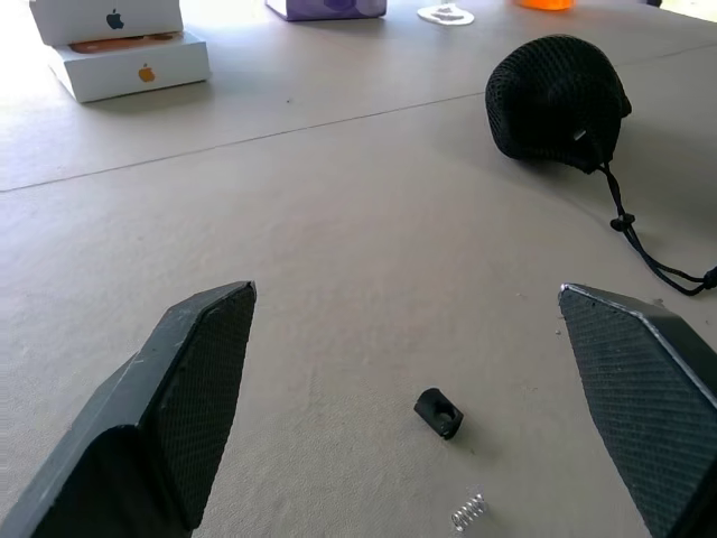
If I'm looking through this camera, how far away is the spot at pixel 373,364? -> roughly 16.8 cm
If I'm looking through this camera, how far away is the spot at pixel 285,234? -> roughly 21.5 cm
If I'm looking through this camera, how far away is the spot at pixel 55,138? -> roughly 26.9 cm
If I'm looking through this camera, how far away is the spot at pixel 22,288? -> roughly 18.3 cm
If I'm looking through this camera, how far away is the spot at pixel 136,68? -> roughly 30.9 cm
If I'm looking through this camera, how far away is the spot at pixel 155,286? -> roughly 18.9 cm
